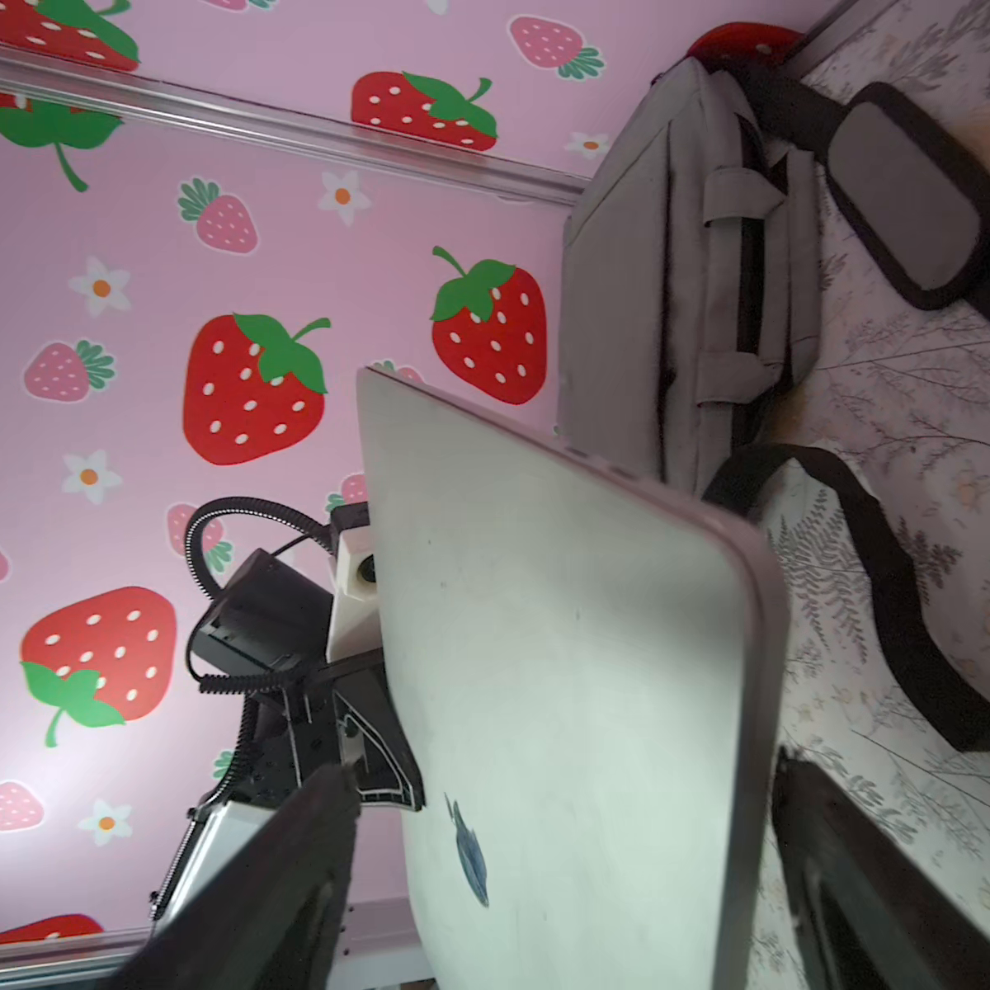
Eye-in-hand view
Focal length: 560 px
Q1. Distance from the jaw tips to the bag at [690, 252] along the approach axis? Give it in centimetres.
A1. 43.1cm.

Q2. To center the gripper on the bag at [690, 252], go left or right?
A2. Right.

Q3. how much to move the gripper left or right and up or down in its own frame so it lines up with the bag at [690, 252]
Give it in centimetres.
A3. Right: 10.2cm, up: 4.3cm.

